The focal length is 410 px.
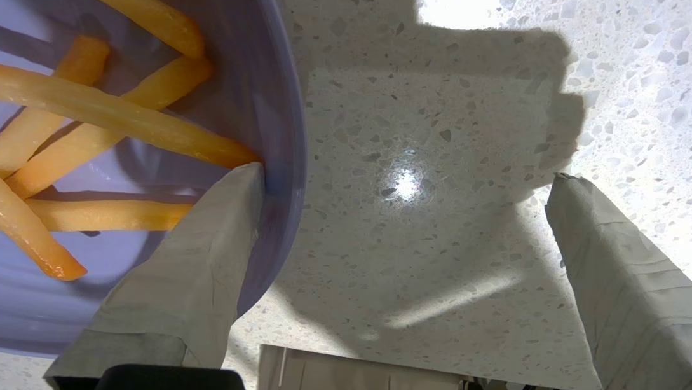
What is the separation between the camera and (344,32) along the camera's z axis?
0.369 ft

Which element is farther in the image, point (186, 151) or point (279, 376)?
point (279, 376)

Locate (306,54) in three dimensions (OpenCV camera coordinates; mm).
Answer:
(-11, -39, 117)

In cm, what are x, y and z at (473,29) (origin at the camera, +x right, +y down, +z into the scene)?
(3.4, -4.4, 10.9)

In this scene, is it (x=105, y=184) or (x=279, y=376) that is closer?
(x=105, y=184)

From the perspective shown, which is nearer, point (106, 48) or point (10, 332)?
point (106, 48)

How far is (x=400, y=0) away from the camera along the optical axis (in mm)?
107

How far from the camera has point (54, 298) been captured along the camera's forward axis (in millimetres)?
171

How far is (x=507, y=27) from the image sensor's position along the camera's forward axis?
4.25 inches

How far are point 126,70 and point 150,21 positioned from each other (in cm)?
1.9

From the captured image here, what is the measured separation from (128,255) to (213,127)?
0.071 meters

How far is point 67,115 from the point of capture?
108 millimetres

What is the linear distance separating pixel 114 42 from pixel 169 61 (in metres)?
0.016

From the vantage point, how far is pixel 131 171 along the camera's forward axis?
0.140 metres

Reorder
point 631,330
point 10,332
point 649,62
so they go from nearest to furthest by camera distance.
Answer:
1. point 631,330
2. point 649,62
3. point 10,332

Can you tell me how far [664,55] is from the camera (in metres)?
0.108

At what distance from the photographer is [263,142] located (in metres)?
0.125

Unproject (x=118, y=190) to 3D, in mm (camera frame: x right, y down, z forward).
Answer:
(-77, -1, 143)

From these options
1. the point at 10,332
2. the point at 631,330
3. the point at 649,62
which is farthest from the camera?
the point at 10,332

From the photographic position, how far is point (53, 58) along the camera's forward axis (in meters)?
0.122
